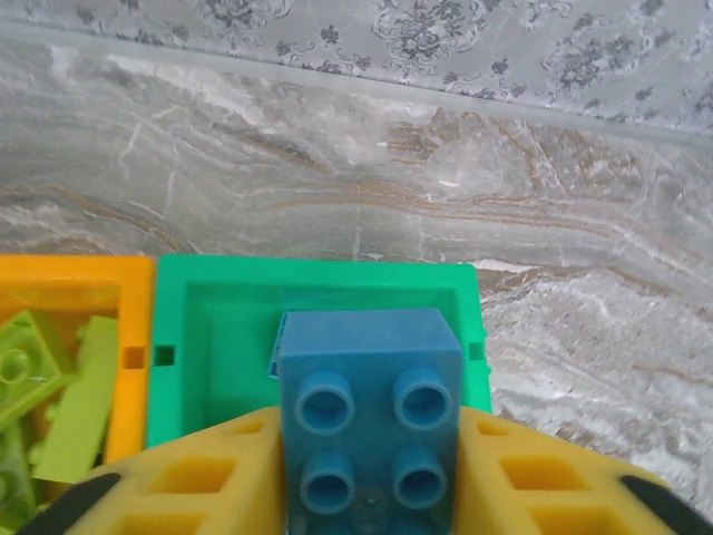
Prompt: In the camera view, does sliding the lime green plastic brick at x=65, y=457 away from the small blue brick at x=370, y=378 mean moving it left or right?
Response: Left

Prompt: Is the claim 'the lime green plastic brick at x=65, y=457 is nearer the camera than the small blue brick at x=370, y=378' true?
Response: No

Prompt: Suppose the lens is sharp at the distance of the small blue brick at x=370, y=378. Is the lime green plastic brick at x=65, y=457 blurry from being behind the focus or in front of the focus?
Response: Behind the focus

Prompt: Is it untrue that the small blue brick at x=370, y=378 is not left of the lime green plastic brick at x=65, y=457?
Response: No

